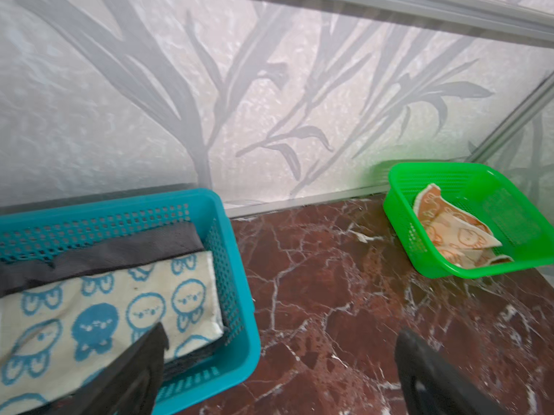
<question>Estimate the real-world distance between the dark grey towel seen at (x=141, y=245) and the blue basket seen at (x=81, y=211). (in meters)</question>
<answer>0.089</answer>
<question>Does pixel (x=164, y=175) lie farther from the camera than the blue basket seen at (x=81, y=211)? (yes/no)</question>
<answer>Yes</answer>
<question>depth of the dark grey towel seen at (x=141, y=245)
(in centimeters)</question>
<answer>38.3</answer>
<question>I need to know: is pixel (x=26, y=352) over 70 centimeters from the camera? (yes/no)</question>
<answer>No</answer>
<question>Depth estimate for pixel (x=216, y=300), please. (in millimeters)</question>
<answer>345</answer>
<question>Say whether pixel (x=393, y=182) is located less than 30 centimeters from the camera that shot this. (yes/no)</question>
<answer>No</answer>
